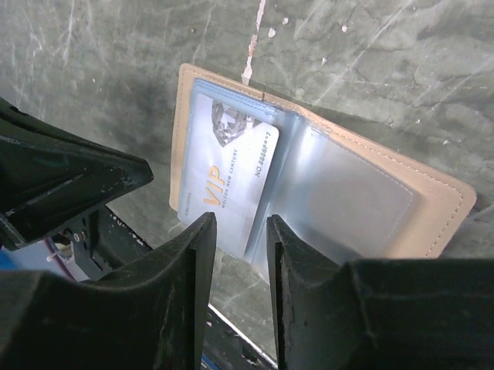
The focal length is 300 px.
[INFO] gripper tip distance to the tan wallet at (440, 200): 83 mm
